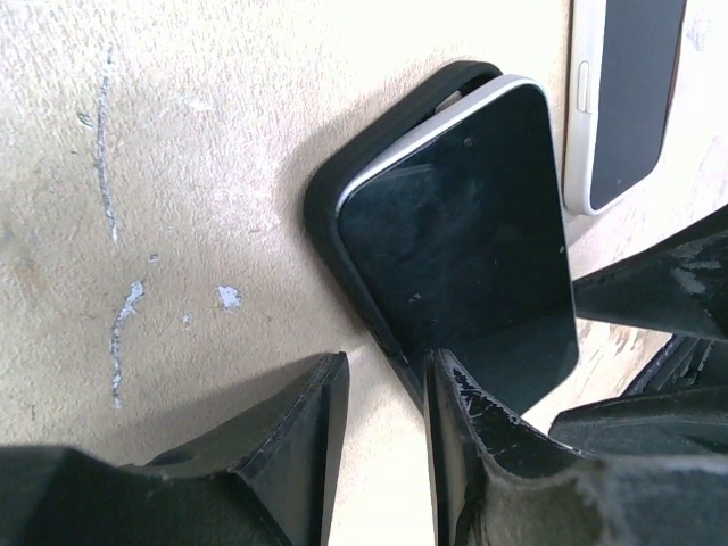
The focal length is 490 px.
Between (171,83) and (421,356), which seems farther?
(421,356)

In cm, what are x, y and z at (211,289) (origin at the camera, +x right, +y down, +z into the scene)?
(-3.6, 0.4, 11.9)

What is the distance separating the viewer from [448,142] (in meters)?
0.13

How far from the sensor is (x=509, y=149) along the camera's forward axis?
13.8 cm

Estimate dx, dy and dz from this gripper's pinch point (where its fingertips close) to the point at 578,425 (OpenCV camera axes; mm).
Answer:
(62, 23, 3)

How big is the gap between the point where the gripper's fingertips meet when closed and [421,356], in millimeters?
14

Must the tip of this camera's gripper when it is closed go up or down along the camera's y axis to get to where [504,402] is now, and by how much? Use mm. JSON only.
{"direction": "down", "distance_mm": 26}

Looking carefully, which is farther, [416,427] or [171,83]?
[416,427]

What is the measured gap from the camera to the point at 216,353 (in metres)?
0.13

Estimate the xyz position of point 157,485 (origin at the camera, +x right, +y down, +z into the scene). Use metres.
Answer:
(-0.018, 0.019, 0.044)

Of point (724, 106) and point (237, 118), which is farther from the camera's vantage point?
point (724, 106)

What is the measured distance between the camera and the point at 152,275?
110 millimetres

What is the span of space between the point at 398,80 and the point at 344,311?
67 mm

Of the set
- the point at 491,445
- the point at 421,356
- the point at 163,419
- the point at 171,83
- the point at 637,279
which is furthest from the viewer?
the point at 637,279

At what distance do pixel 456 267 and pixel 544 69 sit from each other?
3.24 inches

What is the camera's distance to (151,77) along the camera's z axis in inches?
3.84

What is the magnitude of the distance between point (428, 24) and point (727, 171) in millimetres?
329

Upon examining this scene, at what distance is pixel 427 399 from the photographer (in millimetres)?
145

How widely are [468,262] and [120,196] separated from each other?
94 millimetres

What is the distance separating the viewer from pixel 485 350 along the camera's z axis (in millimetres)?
171

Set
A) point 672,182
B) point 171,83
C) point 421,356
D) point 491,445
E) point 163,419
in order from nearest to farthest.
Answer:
point 491,445, point 171,83, point 163,419, point 421,356, point 672,182

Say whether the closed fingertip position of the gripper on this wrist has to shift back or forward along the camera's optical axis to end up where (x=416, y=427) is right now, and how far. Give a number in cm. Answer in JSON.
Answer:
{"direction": "forward", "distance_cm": 4.5}

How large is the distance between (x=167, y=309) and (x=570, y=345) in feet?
0.51

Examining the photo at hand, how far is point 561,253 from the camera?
0.556 feet

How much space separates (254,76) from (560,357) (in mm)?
158

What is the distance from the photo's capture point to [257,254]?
0.12 metres

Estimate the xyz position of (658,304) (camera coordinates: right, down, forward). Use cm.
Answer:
(11.7, 1.2, 18.3)
